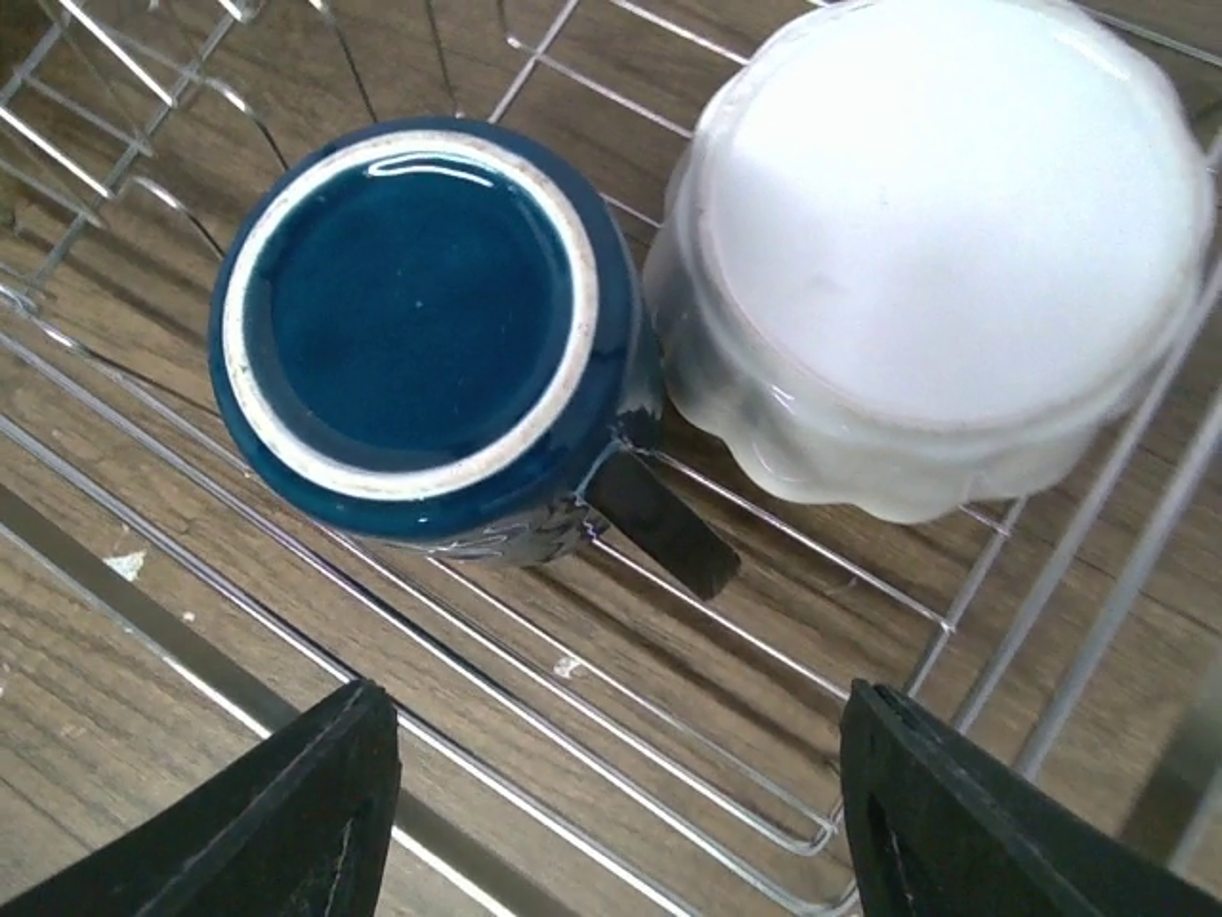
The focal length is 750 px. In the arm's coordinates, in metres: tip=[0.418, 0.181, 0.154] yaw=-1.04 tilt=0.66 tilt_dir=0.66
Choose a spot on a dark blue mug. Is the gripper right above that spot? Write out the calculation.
Dark blue mug: pixel (434, 367)
Where the gripper would land: (664, 665)
Offset right in the image ≈ -0.036 m
Offset up in the image ≈ 0.058 m
Image right, in the arm's axes = (cos(yaw), sin(yaw)) = (cos(-1.04), sin(-1.04)) = (0.506, -0.862)
Image up, in the arm's axes = (-sin(yaw), cos(yaw)) = (0.862, 0.506)
Move = offset right · image right + offset up · image up = -0.036 · (0.506, -0.862) + 0.058 · (0.862, 0.506) = (0.032, 0.060) m
Goal = tip + move = (0.418, 0.181) + (0.032, 0.060) = (0.450, 0.241) m
Length of the move = √(0.032² + 0.060²) = 0.068 m
Lined up (within 0.02 m)? 0.068 ≥ 0.02, so no
